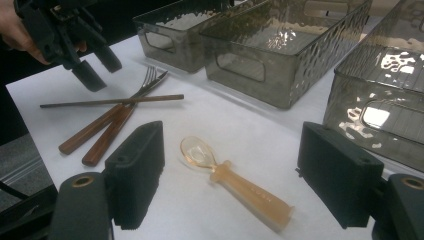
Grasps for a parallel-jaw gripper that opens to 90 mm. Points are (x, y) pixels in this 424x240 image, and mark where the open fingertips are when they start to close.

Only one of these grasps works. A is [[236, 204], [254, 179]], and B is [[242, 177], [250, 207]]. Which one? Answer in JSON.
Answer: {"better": "A", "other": "too_narrow"}

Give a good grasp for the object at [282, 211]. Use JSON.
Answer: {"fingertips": [[234, 209], [260, 179]]}

